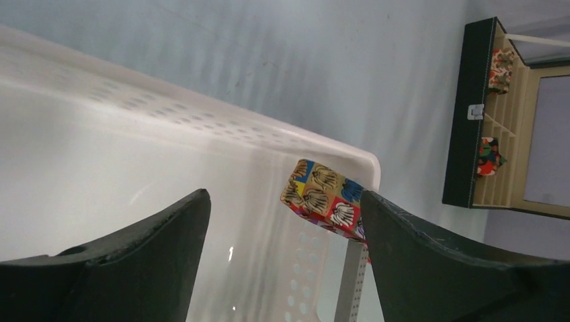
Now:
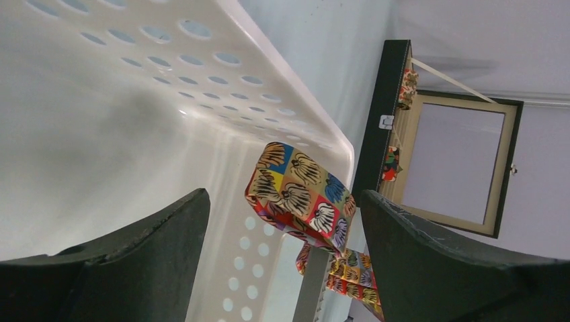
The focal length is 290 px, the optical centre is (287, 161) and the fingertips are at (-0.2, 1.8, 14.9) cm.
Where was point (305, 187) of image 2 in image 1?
[323, 191]
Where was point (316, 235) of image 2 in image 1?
[342, 228]
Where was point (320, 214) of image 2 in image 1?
[338, 211]
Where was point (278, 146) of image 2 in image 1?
[303, 162]
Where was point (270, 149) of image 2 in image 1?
[298, 165]
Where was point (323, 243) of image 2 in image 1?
[350, 235]
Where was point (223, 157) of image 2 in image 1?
[279, 173]
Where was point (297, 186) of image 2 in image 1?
[316, 191]
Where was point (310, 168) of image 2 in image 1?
[328, 176]
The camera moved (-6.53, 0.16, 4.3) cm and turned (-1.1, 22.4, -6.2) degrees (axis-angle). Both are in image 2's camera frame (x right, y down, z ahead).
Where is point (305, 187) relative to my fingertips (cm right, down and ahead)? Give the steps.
Match in image 1: (323, 191)
Lens distortion: small
With the camera's turn undone = (323, 191) rotated by (1.1, -22.4, 6.2) degrees = (204, 184)
Parallax in x = 204 − 305 = -101 px
Pixels from centre = 204 − 287 = -83 px
Depth = (focal length × move right − pixels from centre × move ahead) / parallax = (290 × (-6.53) − (-83) × 4.3) / (-101) = (-1893.7 − (-356.9)) / (-101) = -1536.8 / (-101) = 15.2 cm
Right of the camera = (x − centre x) × depth / focal length = (305 − 287) × 15.2 / 290 = 0.9 cm
Down from the camera = (y − centre y) × depth / focal length = (187 − 161) × 15.2 / 290 = 1.4 cm
Offset = (right, down, depth) − fingertips = (0.9, 1.4, 15.2) − (-0.2, 1.8, 14.9) = (1.1, -0.4, 0.3) cm
Would the fingertips close on that exact spot? yes
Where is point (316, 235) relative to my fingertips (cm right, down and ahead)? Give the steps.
Match in image 1: (342, 228)
Lens distortion: small
With the camera's turn undone = (342, 228) rotated by (1.1, -22.4, 6.2) degrees = (220, 222)
Parallax in x = 220 − 316 = -96 px
Pixels from centre = 220 − 287 = -67 px
Depth = (focal length × move right − pixels from centre × move ahead) / parallax = (290 × (-6.53) − (-67) × 4.3) / (-96) = (-1893.7 − (-288.1)) / (-96) = -1605.6 / (-96) = 16.7 cm
Right of the camera = (x − centre x) × depth / focal length = (316 − 287) × 16.7 / 290 = 1.7 cm
Down from the camera = (y − centre y) × depth / focal length = (235 − 161) × 16.7 / 290 = 4.3 cm
Offset = (right, down, depth) − fingertips = (1.7, 4.3, 16.7) − (-0.2, 1.8, 14.9) = (1.9, 2.5, 1.8) cm
Would the fingertips close on that exact spot? no
